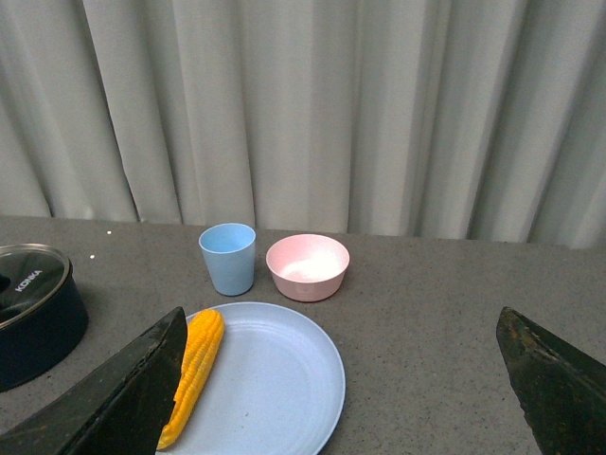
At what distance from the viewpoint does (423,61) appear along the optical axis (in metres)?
0.531

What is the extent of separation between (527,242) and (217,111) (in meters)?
0.589

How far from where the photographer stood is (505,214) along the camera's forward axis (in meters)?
0.655

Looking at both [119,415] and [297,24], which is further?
[297,24]

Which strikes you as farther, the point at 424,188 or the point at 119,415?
the point at 424,188

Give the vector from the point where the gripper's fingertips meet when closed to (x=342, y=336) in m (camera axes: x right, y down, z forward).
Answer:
(0.041, 0.108, 0.372)

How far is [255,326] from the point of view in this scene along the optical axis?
475 mm

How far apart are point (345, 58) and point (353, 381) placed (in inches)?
17.24

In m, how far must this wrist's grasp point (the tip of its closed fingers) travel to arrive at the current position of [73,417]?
0.060

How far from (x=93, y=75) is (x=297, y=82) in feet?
1.075

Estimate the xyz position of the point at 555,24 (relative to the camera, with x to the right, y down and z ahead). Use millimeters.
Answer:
(342, -282, 507)

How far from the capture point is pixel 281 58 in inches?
21.58

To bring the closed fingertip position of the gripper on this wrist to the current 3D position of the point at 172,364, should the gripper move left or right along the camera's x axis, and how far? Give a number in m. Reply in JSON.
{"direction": "left", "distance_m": 0.039}

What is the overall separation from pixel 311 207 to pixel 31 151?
53.1 centimetres

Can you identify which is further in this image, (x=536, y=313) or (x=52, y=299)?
(x=536, y=313)

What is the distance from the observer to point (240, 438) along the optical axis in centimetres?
35.6

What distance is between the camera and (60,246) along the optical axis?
0.663m

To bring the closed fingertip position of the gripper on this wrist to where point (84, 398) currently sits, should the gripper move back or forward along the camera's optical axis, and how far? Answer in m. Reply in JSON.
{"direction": "back", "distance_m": 0.033}

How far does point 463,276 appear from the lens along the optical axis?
580 mm

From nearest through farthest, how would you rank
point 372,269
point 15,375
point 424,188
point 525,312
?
point 15,375, point 525,312, point 372,269, point 424,188

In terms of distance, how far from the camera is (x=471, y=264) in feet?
1.989

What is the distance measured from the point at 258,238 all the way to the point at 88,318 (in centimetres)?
29.8

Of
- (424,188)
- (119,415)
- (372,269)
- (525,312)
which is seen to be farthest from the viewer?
(424,188)

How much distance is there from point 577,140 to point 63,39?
0.800m

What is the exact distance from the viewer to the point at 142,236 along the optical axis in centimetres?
68.8

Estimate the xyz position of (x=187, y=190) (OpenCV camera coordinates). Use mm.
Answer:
(-216, -78, 699)

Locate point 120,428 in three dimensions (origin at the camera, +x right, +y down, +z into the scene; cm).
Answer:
(-3.4, 3.7, 7.0)
